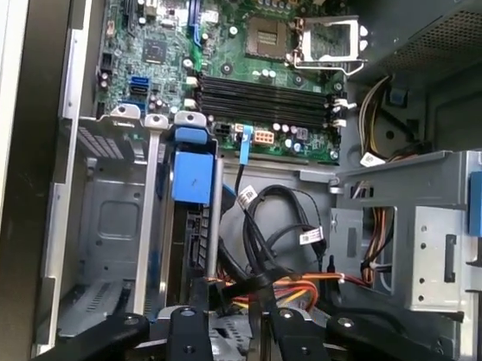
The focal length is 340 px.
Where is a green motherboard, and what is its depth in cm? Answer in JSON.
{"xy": [181, 41], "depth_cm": 33.6}
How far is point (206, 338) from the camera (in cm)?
9.9
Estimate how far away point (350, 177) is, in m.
0.332
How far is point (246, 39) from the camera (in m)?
0.345
